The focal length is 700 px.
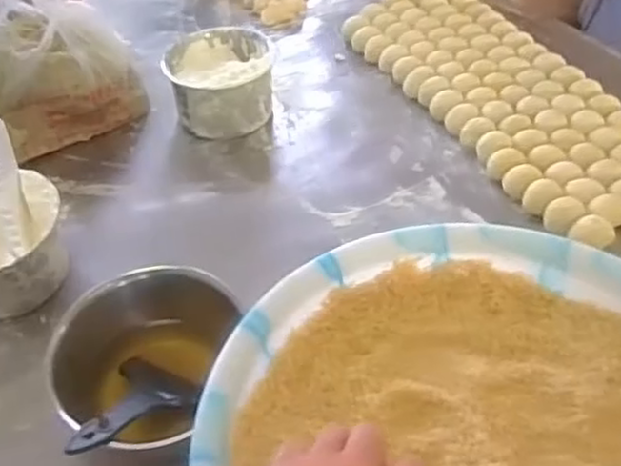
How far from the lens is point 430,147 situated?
0.891m

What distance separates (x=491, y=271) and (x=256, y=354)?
0.717ft

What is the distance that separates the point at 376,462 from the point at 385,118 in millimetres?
575

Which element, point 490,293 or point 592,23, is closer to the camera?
point 490,293

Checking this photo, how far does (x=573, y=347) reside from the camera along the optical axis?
59.1 cm

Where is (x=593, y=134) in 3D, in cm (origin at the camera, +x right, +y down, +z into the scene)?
(33.8, -12.2, 88.0)

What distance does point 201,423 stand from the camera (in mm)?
508

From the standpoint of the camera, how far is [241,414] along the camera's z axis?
0.546m

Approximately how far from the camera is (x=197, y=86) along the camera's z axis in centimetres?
85.9

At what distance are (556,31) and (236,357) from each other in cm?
77.3

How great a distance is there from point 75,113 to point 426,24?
0.528m

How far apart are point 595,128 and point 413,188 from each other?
0.791ft

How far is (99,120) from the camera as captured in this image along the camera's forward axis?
918 millimetres

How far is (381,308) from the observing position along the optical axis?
0.618 meters

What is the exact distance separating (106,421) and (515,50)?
0.746m

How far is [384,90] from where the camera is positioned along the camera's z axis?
39.16 inches

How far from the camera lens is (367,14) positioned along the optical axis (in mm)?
1077

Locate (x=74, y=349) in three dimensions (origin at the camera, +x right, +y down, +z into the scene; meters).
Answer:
(-0.223, 0.108, 0.652)

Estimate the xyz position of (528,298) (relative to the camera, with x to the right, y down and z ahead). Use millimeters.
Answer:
(180, 53, 621)

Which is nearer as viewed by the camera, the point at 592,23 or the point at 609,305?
the point at 609,305
